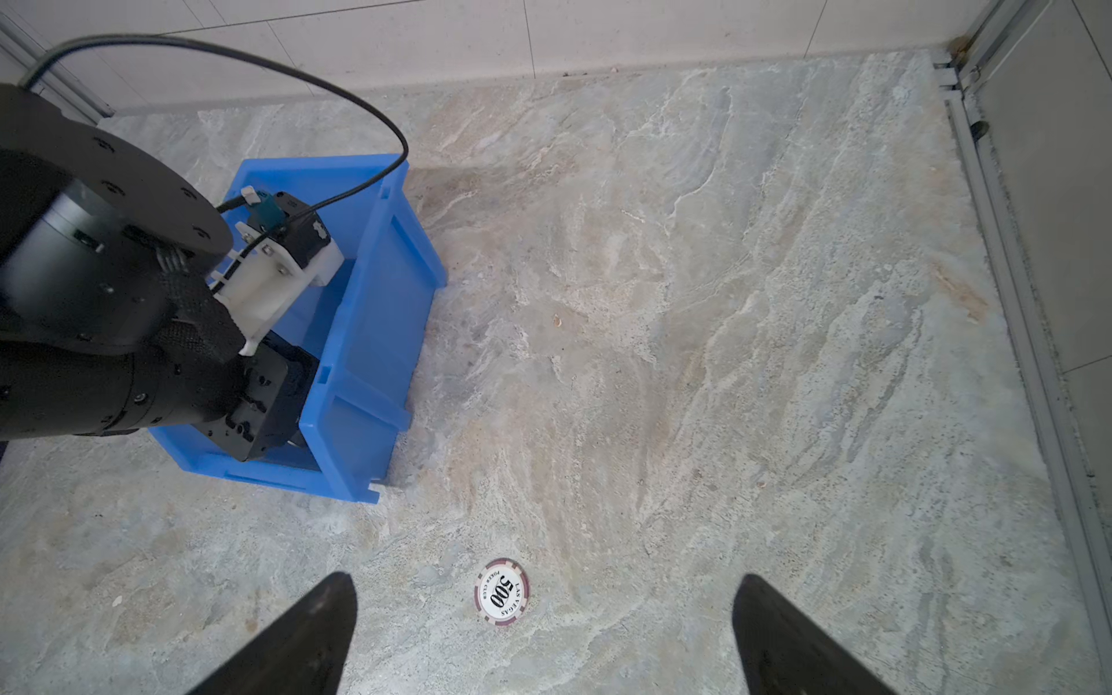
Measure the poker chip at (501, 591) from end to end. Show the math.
Physical size: about 4.2 cm
Endpoints: (480, 613), (523, 570)
Size in pixels = sqrt((523 - 480)^2 + (613 - 570)^2) = 61 px
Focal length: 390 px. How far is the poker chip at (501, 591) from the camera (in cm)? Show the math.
Depth = focal length * physical size / size in pixels = 390 * 4.2 / 61 = 26.9 cm
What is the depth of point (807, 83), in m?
0.41
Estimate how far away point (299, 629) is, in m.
0.07
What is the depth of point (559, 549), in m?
0.29
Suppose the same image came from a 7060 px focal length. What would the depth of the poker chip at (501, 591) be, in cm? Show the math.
Depth = focal length * physical size / size in pixels = 7060 * 4.2 / 61 = 486.1 cm
